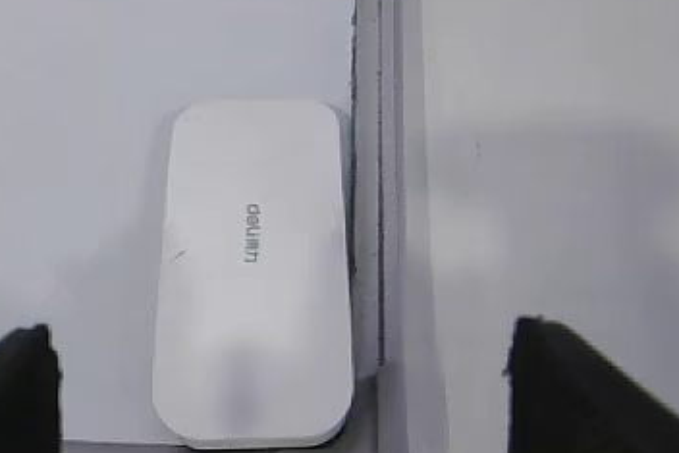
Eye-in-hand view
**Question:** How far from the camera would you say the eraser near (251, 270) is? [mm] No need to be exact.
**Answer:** 331 millimetres

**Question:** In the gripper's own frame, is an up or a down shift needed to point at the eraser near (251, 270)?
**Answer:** down

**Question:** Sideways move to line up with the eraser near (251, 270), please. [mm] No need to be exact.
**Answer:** 6 millimetres to the left

